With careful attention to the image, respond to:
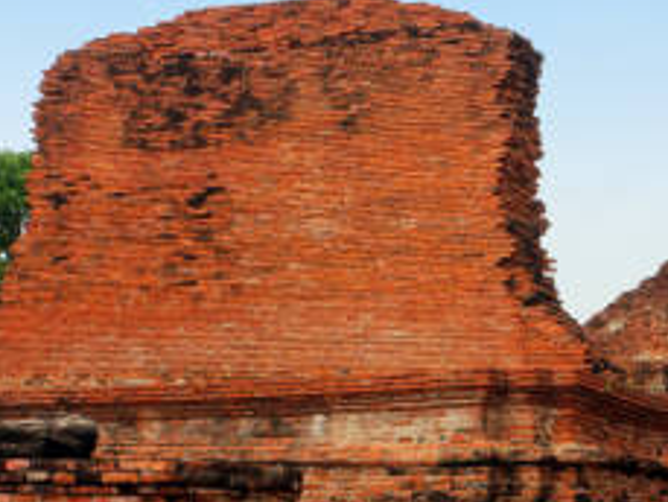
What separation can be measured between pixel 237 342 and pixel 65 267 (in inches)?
68.2

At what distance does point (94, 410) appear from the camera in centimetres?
1070

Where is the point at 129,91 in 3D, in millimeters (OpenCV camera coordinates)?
(-1563, -1223, 11763)

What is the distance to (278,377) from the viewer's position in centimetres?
1014

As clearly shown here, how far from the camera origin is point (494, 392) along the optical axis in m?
8.95

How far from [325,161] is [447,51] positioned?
3.97 feet

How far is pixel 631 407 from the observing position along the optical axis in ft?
31.6

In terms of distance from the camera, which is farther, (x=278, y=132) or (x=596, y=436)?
(x=278, y=132)

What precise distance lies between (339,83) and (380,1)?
69 cm

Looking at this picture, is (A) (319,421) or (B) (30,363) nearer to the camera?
(A) (319,421)

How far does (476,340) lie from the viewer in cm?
991

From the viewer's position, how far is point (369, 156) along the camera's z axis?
10777 mm

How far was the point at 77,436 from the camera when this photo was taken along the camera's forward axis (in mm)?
7441

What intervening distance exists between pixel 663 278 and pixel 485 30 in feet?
26.2

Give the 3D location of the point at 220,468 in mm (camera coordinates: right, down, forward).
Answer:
(-508, 977, 6623)

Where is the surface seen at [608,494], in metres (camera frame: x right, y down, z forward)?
(1.76, 1.57, 9.23)

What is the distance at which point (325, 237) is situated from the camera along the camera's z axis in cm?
1073

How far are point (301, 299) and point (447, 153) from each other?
4.85 feet

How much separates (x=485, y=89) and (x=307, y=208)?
5.15ft

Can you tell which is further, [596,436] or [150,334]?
[150,334]

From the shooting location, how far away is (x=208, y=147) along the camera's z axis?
11.4m
